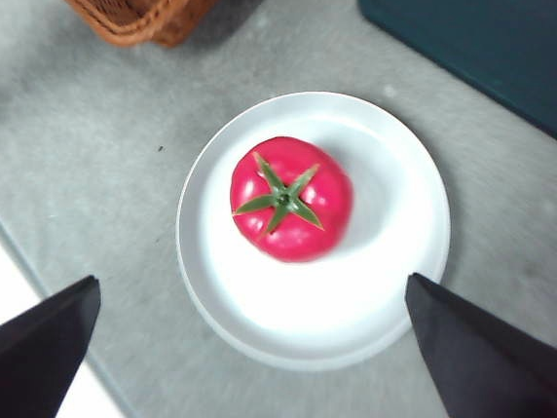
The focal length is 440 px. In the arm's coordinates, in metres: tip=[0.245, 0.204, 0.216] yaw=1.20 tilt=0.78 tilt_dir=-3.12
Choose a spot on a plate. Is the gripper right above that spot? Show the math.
Plate: at (372, 301)
Where the gripper would land: (351, 317)
Error right in the image: about 0.014 m
Error up in the image: about 0.010 m
Image right, in the arm's axes = (cos(yaw), sin(yaw)) = (cos(1.20), sin(1.20)) = (0.362, 0.932)
Image up, in the arm's axes = (-sin(yaw), cos(yaw)) = (-0.932, 0.362)
Move = error right * image right + error up * image up = 0.014 * (0.362, 0.932) + 0.010 * (-0.932, 0.362) = (-0.004, 0.017) m
Target = tip + move = (0.245, 0.204) + (-0.004, 0.017) = (0.241, 0.221) m
Distance to move = sqrt((-0.004)^2 + 0.017^2) = 0.017 m
Lined up (within 0.02 m)? 0.017 < 0.02, so yes
